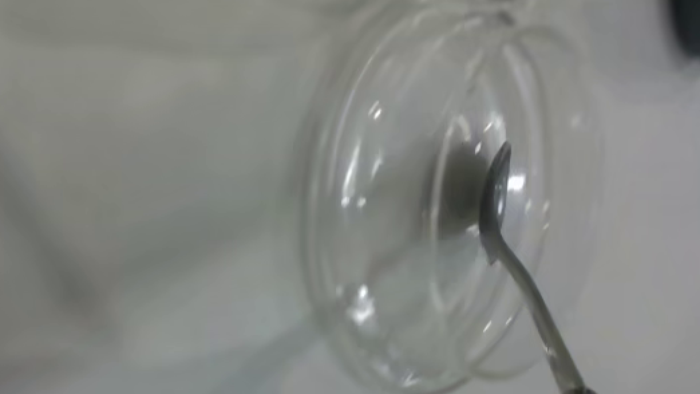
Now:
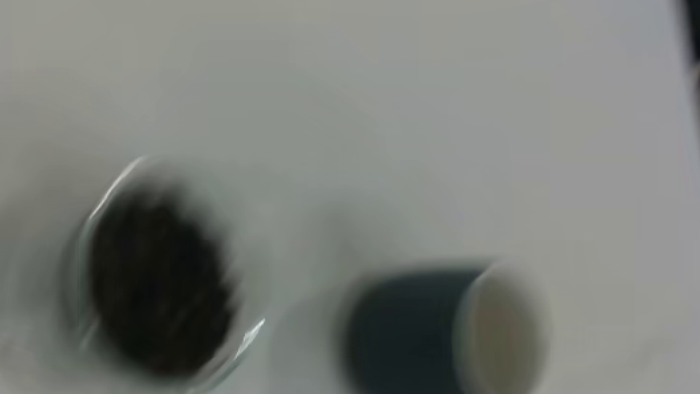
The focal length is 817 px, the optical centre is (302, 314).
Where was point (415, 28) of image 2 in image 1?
out of view
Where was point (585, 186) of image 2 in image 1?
out of view
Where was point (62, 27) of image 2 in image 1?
out of view
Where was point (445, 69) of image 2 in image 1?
out of view
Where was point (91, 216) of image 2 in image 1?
out of view
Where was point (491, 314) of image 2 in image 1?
out of view
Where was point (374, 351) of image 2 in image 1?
out of view
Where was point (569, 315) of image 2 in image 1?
out of view
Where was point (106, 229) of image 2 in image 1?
out of view
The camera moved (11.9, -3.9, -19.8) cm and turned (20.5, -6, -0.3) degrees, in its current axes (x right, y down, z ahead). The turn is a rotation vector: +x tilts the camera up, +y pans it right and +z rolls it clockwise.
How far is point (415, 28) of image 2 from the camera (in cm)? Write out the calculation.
Match in image 1: out of view, so can't triangulate
Estimated depth ≈ 54.9 cm
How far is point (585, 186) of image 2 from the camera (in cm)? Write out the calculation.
Match in image 1: out of view, so can't triangulate
Estimated depth ≈ 68.4 cm
